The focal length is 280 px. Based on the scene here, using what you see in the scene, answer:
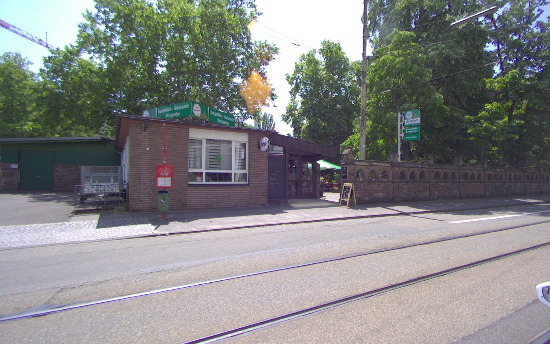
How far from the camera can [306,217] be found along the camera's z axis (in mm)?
9881

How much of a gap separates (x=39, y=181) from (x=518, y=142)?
43753 mm

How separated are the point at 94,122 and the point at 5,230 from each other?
1646 cm

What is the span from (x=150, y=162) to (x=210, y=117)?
127 inches

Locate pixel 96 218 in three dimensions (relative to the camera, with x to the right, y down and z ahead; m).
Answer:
(-5.80, 1.36, 9.06)

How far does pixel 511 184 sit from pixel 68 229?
30564 mm

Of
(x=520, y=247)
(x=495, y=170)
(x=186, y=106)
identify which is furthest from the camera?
(x=495, y=170)

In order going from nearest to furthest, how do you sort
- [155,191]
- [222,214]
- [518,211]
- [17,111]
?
[155,191], [222,214], [518,211], [17,111]

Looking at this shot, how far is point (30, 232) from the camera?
726cm

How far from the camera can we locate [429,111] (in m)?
17.0

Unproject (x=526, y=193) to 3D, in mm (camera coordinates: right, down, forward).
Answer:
(21327, 1614, 24064)

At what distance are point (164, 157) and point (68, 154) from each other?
51.3 feet

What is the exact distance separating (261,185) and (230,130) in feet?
9.21

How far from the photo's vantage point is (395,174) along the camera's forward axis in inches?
639

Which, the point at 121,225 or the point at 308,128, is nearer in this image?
the point at 121,225

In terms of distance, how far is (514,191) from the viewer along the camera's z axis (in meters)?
24.3

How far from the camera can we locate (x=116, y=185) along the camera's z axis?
37.3 feet

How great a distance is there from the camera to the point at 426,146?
31.9m

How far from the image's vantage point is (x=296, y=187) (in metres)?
15.9

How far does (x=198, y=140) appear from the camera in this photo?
39.8ft

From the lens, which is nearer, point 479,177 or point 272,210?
point 272,210

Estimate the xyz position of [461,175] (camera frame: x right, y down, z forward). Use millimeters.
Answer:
(13048, 85, 20005)

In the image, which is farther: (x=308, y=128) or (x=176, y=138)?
(x=308, y=128)
